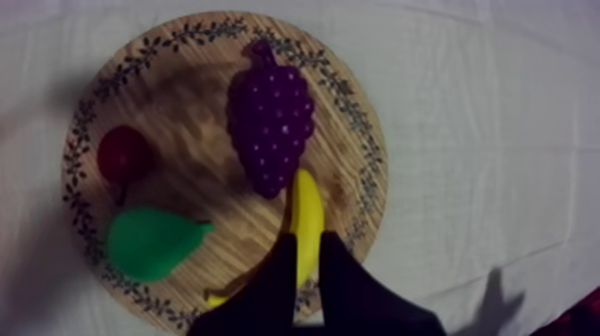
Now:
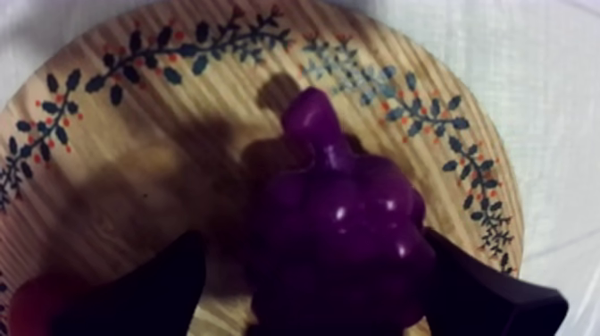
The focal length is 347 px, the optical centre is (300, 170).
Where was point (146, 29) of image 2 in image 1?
[191, 23]
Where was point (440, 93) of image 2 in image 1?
[313, 49]
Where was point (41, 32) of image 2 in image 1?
[137, 22]
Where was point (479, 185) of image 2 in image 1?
[341, 93]
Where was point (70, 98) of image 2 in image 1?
[154, 48]
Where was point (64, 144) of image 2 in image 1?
[148, 68]
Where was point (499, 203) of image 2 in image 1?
[356, 103]
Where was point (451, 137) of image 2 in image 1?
[321, 68]
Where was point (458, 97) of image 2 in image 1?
[322, 50]
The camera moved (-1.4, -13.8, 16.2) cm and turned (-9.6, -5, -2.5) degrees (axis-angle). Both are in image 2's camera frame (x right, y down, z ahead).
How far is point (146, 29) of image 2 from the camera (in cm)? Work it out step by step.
Match in image 1: (191, 23)
Lens distortion: too large to triangulate
Depth by eye ≈ 11.2 cm
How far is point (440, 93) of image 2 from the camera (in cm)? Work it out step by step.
Match in image 1: (313, 49)
Lens distortion: too large to triangulate
Depth by eye ≈ 13.9 cm
